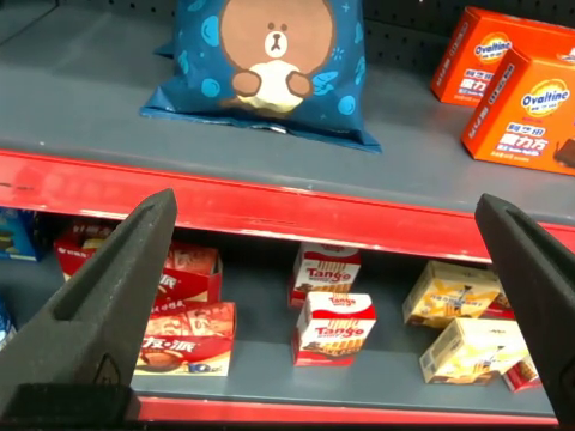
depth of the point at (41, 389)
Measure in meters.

0.061 meters

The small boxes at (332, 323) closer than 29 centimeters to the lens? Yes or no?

No

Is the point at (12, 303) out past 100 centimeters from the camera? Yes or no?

No

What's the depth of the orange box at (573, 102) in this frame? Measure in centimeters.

34.3 centimeters

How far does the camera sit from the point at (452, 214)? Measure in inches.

13.2 inches

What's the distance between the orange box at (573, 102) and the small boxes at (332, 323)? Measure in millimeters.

391 millimeters

